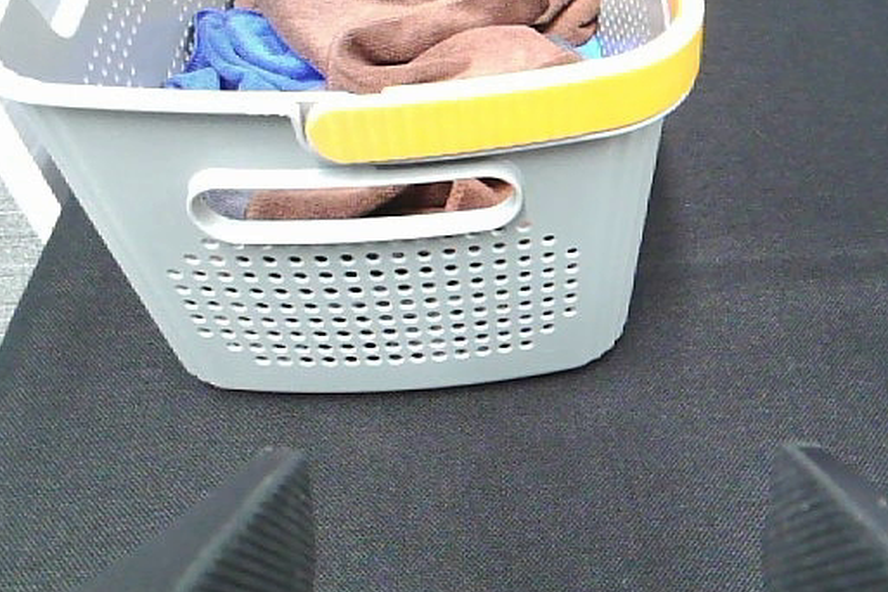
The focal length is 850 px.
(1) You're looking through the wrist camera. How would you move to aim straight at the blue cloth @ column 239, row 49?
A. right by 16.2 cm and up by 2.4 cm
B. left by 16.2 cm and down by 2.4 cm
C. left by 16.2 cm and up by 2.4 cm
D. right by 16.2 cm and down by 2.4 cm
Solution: C
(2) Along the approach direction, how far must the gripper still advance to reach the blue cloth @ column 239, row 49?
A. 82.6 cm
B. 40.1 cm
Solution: B
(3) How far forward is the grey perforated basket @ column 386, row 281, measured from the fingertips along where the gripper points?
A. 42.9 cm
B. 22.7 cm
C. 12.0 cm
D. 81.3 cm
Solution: B
